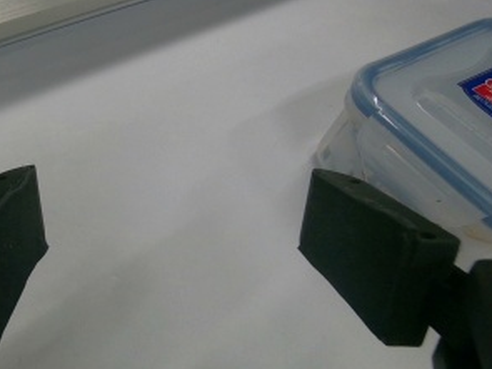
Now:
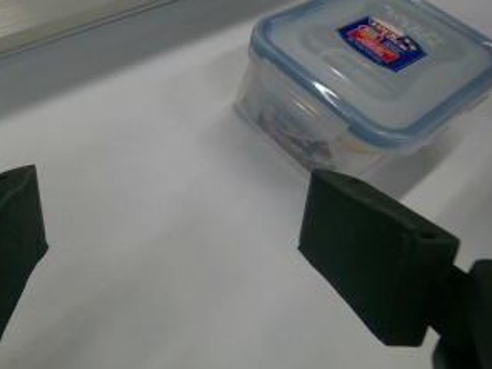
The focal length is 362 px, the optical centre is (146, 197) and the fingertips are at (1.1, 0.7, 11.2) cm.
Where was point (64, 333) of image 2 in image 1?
[68, 332]
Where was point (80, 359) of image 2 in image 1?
[84, 360]
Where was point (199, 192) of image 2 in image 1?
[212, 192]
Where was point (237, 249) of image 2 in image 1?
[249, 252]
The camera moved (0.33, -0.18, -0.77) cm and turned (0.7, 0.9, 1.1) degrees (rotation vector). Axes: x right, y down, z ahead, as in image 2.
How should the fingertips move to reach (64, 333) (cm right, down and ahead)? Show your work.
Match in image 1: (68, 332)
Lens distortion: small
With the camera's turn undone = (68, 332) rotated by (-0.7, -0.9, -1.1) degrees = (64, 339)
Shift in y = 339 − 333 = 6 px, too small to triangulate
Depth by eye ≈ 13.8 cm
Right of the camera = (x − centre x) × depth / focal length = (64 − 146) × 13.8 / 362 = -3.1 cm
Down from the camera = (y − centre y) × depth / focal length = (333 − 197) × 13.8 / 362 = 5.2 cm
From the fingertips = (right, down, depth) − fingertips = (-3.1, 5.2, 13.8) − (1.1, 0.7, 11.2) = (-4.2, 4.5, 2.6) cm
Is that point where the fingertips would close? no
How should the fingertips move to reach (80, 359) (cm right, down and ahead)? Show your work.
Match in image 1: (84, 360)
Lens distortion: small
With the camera's turn undone = (84, 360) rotated by (-0.7, -0.9, -1.1) degrees = (81, 367)
Shift in y = 367 − 359 = 8 px, too small to triangulate
Depth by eye ≈ 13.4 cm
Right of the camera = (x − centre x) × depth / focal length = (80 − 146) × 13.4 / 362 = -2.4 cm
Down from the camera = (y − centre y) × depth / focal length = (359 − 197) × 13.4 / 362 = 6.0 cm
From the fingertips = (right, down, depth) − fingertips = (-2.4, 6.0, 13.4) − (1.1, 0.7, 11.2) = (-3.5, 5.3, 2.2) cm
Is that point where the fingertips would close? no
